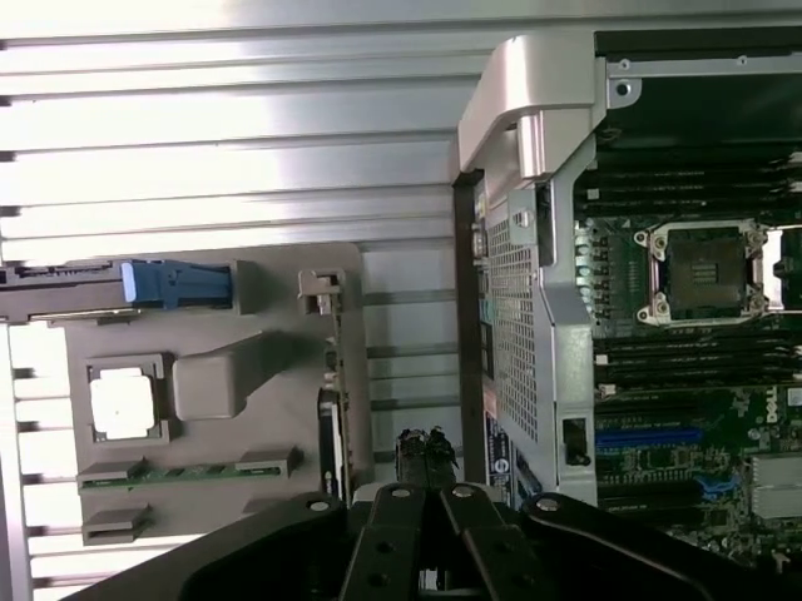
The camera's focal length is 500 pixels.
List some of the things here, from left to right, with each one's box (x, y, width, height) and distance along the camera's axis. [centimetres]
- blue plastic clip: [120, 259, 113, 50]; 23.2 cm
- green motherboard: [574, 148, 228, 417]; 35.4 cm
- CPU processor chip: [635, 220, 132, 106]; 35.4 cm
- blue plastic clip: [694, 473, 47, 28]; 35.1 cm

